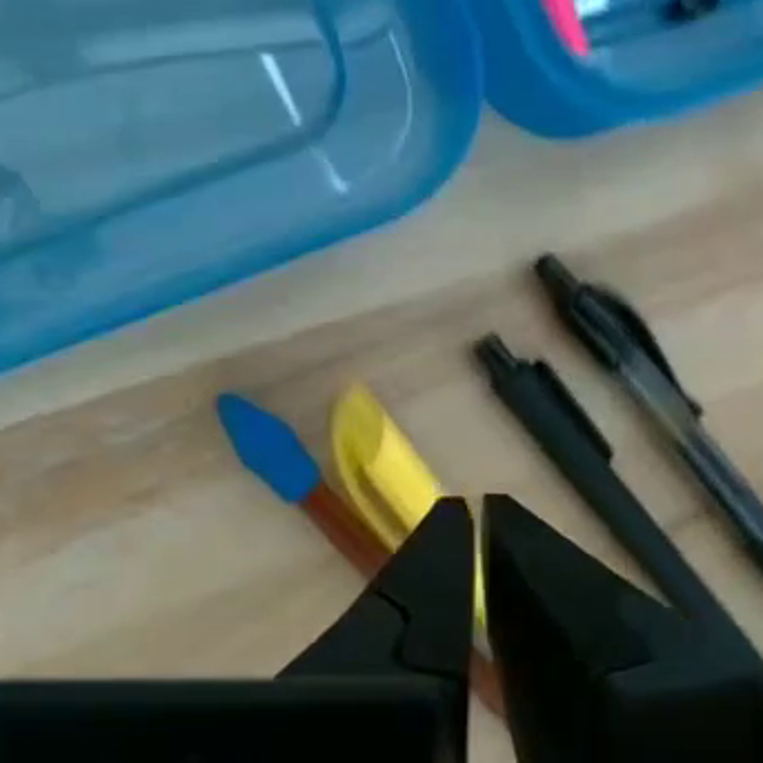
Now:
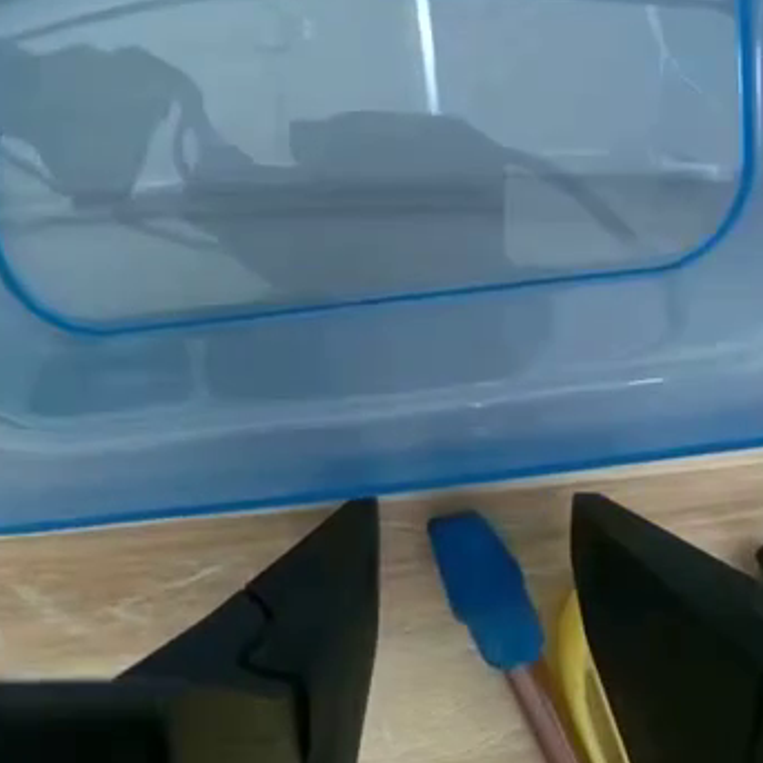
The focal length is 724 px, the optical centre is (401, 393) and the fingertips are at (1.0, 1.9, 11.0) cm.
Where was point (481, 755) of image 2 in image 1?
[297, 561]
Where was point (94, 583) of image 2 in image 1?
out of view
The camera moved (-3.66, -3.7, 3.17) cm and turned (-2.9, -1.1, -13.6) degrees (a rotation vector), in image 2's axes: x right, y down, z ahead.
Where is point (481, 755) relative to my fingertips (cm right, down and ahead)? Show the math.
Same point in image 1: (297, 561)
Lens distortion: small
With the camera's turn undone = (297, 561) rotated by (2.9, 1.1, 13.6) degrees = (280, 496)
Parallax in y = 496 - 755 = -259 px
Pixels from centre = 496 - 393 = 103 px
Depth = (focal length * move down - pixels from centre * move ahead) / parallax = (724 * (-3.7) - 103 * 3.17) / (-259) = (-2678.8 - 326.51) / (-259) = -3005.31 / (-259) = 11.6 cm
Right of the camera = (x - centre x) * depth / focal length = (481 - 401) * 11.6 / 724 = 1.3 cm
Down from the camera = (y - centre y) * depth / focal length = (755 - 393) * 11.6 / 724 = 5.8 cm
From the fingertips = (right, down, depth) - fingertips = (1.3, 5.8, 11.6) - (1.0, 1.9, 11.0) = (0.3, 3.9, 0.6) cm
Is that point where the fingertips would close? no
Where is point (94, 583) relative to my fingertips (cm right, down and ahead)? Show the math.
Same point in image 1: out of view, so can't triangulate
Depth: about 10.5 cm
Right of the camera = (x - centre x) * depth / focal length = (94 - 401) * 10.5 / 724 = -4.5 cm
Down from the camera = (y - centre y) * depth / focal length = (583 - 393) * 10.5 / 724 = 2.8 cm
From the fingertips = (right, down, depth) - fingertips = (-4.5, 2.8, 10.5) - (1.0, 1.9, 11.0) = (-5.5, 0.9, -0.5) cm
Is that point where the fingertips would close? no
